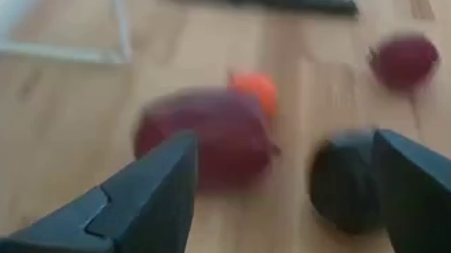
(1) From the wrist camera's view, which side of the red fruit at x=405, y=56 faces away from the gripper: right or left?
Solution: right
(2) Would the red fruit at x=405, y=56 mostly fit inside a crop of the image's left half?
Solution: no
